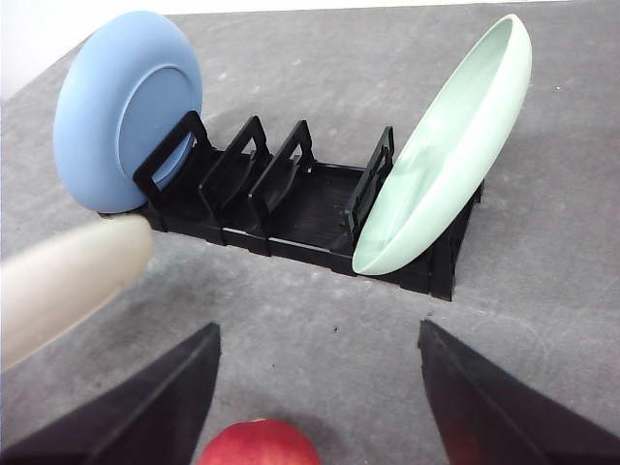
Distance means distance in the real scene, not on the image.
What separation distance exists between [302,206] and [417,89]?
219 millimetres

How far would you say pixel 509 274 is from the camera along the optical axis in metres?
0.35

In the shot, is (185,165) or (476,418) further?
(185,165)

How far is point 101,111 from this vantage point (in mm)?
344

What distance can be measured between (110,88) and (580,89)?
454 millimetres

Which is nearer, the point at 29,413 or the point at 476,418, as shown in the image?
the point at 476,418

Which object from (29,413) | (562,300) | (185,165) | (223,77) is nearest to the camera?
(562,300)

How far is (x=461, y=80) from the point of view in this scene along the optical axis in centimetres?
33.6

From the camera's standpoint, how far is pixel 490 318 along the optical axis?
1.073 feet

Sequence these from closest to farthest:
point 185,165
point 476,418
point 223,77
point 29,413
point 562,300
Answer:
point 476,418 → point 562,300 → point 29,413 → point 185,165 → point 223,77

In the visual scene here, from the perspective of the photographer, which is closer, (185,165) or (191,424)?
(191,424)

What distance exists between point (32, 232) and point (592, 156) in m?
0.61

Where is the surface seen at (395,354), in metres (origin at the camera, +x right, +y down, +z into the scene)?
(0.058, 0.091, 0.327)

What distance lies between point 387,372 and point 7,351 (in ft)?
0.80

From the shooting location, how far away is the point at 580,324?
1.014ft

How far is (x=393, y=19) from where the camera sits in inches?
25.65

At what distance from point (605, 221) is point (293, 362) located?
276 mm

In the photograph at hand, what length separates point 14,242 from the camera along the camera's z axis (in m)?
0.52

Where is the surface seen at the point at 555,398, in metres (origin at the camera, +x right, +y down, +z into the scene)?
(0.152, 0.108, 0.283)

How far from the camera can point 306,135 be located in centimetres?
42.4

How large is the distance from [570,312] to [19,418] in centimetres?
44.5

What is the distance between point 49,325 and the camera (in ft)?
0.92

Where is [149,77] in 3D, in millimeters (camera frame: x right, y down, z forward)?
(-143, -131, 374)
